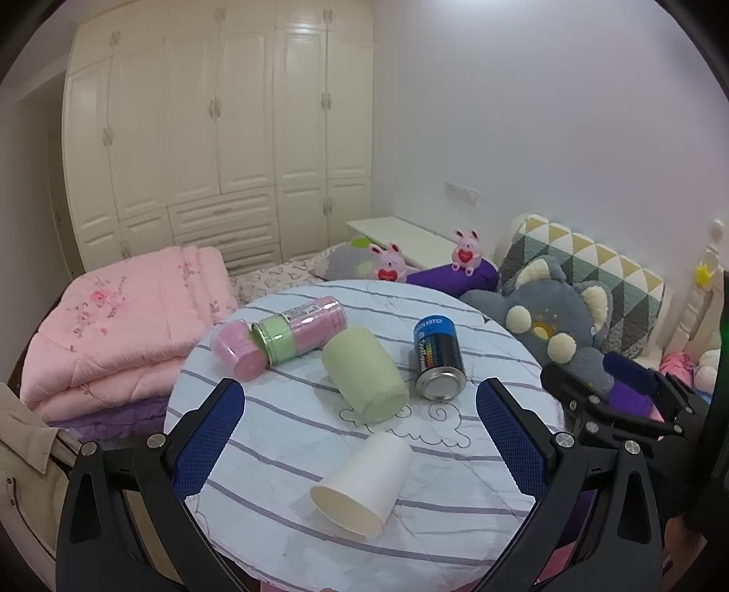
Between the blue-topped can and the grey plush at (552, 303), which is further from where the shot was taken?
The grey plush.

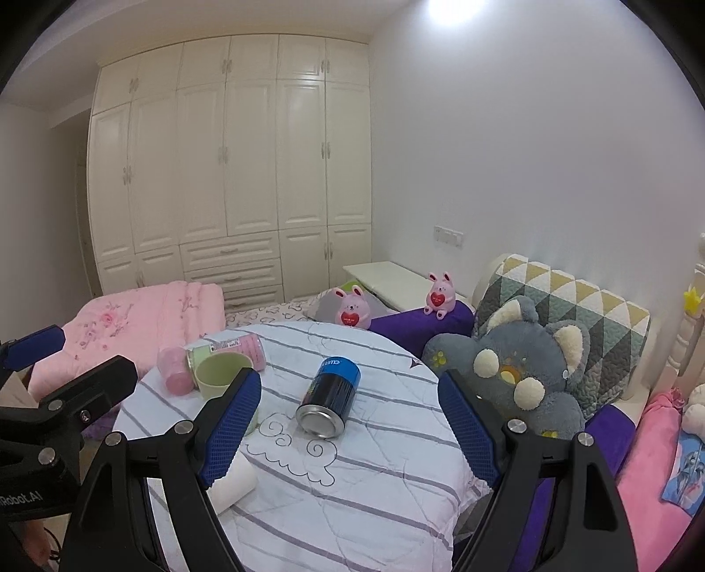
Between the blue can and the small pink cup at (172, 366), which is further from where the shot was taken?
The small pink cup.

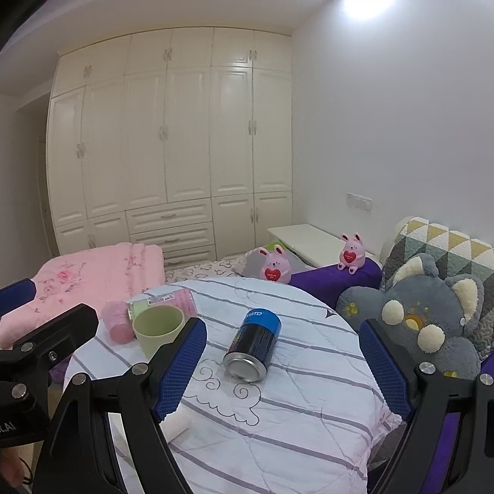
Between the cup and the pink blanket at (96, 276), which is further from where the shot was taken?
The pink blanket.

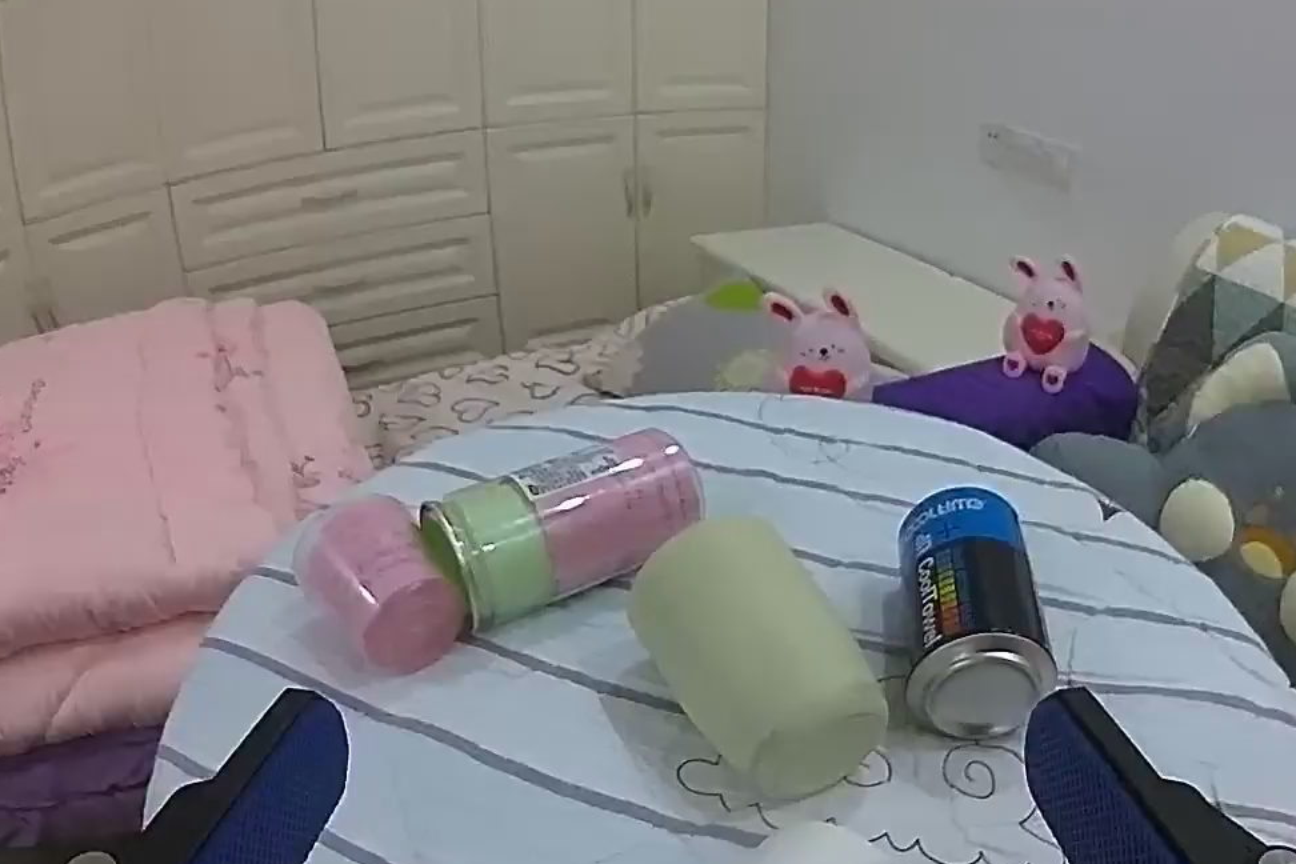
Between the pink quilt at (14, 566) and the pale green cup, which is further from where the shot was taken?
The pink quilt.

